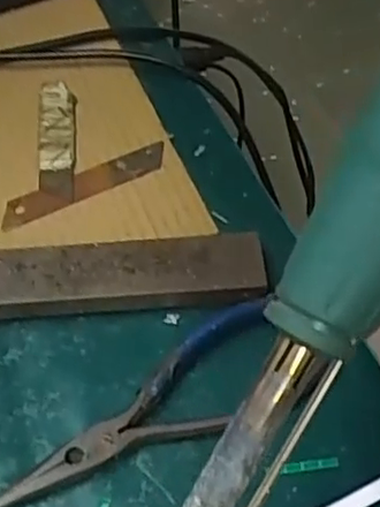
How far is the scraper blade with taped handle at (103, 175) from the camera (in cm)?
38.5
